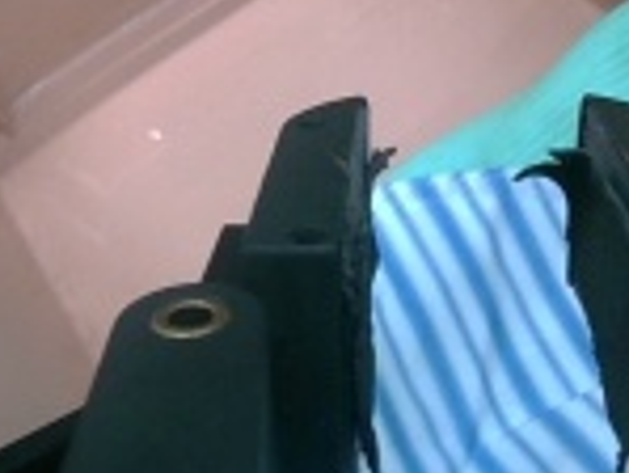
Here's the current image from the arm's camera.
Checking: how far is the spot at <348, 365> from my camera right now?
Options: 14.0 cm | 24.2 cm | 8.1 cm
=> 8.1 cm
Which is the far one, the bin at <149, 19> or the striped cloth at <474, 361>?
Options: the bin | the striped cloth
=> the bin
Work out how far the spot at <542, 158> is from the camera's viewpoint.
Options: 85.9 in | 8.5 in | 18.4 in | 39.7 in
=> 8.5 in
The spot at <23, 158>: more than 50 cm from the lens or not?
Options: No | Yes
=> No
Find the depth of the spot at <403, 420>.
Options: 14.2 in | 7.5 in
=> 7.5 in
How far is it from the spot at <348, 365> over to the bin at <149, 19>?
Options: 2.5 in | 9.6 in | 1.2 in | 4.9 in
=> 9.6 in
